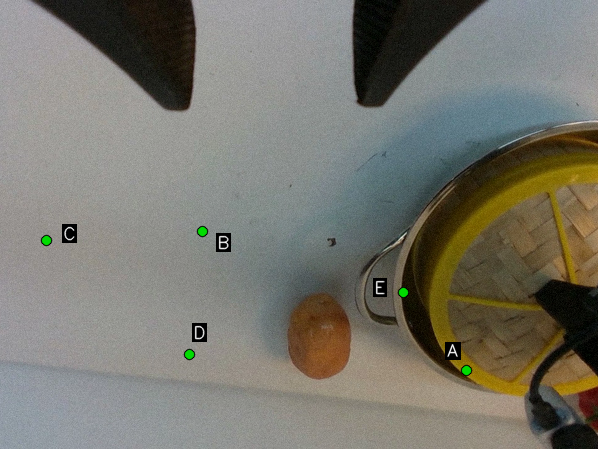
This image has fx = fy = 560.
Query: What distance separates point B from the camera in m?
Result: Approximately 0.527 metres.
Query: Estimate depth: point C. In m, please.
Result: Approximately 0.523 metres.
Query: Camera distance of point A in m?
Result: Approximately 0.499 metres.
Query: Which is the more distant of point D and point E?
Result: Point D.
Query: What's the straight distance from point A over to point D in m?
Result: Approximately 0.281 metres.
